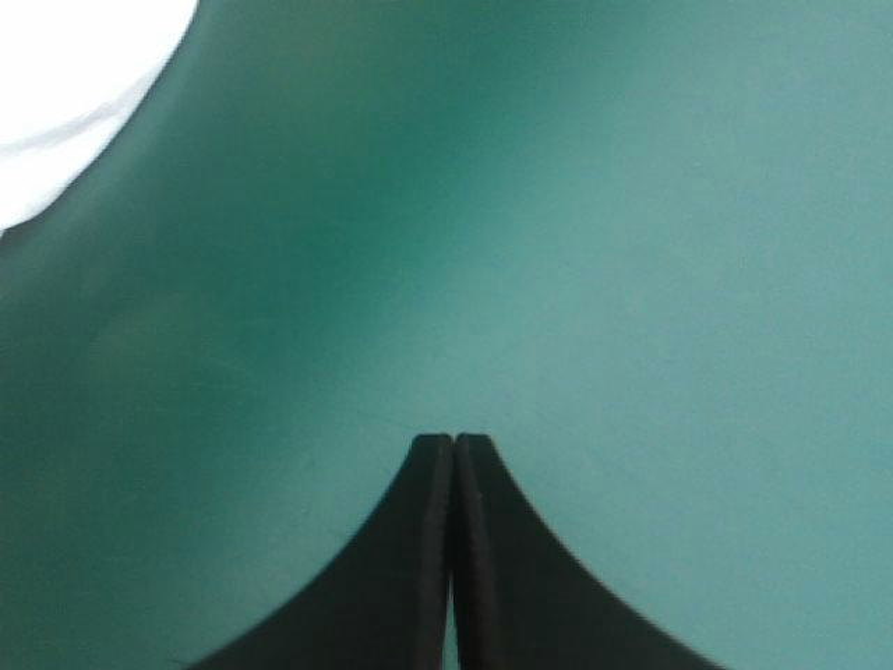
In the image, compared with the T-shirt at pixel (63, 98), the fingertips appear lower.
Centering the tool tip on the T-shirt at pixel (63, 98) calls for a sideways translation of 19.1 centimetres left.
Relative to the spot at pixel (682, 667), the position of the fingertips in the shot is higher.
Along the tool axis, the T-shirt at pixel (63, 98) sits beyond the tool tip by 25.4 centimetres.
